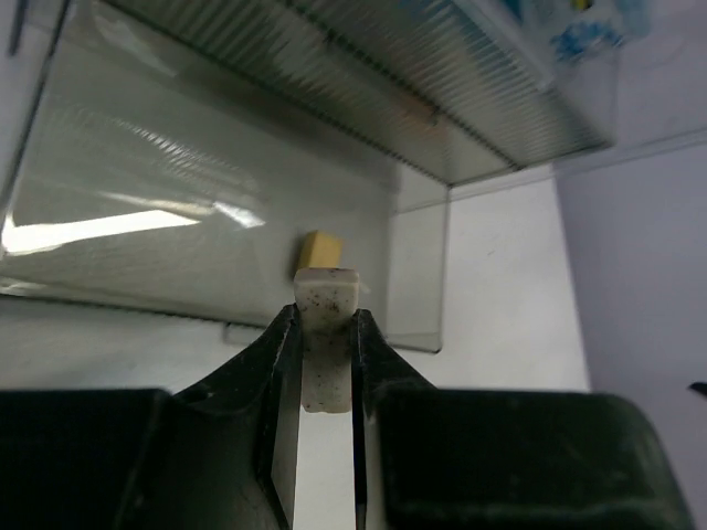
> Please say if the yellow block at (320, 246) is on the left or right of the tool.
left
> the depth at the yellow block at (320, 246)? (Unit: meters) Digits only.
0.276
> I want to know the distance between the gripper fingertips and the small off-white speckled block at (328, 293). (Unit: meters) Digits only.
0.026
